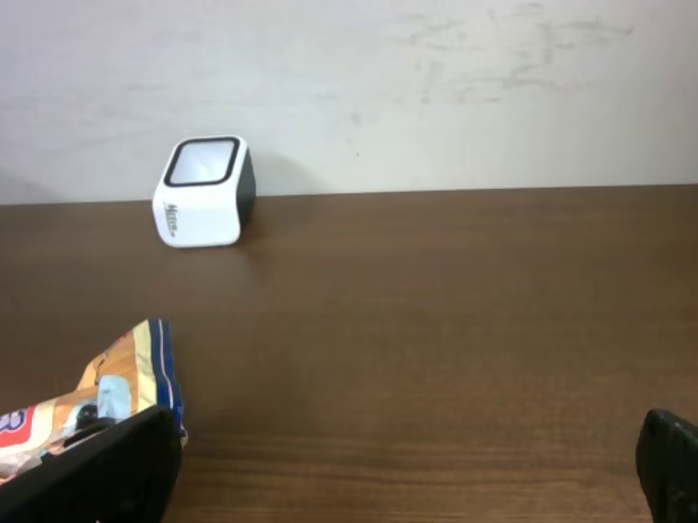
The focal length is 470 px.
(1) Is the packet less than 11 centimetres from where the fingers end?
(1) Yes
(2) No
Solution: (2)
